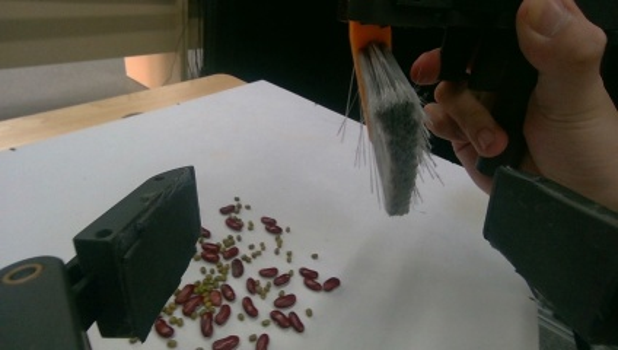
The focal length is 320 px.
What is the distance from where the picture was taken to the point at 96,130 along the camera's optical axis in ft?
1.238

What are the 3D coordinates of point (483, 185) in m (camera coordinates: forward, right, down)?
(0.223, 0.123, 0.008)

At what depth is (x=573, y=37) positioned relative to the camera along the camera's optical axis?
12.5cm

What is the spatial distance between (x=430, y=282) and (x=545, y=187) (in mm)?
235

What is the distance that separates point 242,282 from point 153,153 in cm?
20.1

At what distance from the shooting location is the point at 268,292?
246mm

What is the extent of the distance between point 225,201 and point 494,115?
243 mm

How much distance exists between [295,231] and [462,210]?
0.218 metres

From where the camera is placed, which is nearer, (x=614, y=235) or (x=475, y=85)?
(x=614, y=235)

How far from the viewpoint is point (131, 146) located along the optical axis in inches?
14.32

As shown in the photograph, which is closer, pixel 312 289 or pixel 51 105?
pixel 312 289

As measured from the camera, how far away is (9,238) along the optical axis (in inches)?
9.45

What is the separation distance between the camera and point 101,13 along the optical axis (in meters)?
1.328

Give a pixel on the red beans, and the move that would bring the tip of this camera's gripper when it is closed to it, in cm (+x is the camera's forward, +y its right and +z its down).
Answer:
[248, 290], offset (13.0, -5.6, 8.7)

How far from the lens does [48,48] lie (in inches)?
48.96

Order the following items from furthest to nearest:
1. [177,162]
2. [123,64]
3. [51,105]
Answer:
[123,64] → [51,105] → [177,162]

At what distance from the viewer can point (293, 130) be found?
1.556ft

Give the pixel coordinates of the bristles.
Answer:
(394, 146)

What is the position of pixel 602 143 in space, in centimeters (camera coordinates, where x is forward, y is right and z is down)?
(15.4, 14.4, -1.5)
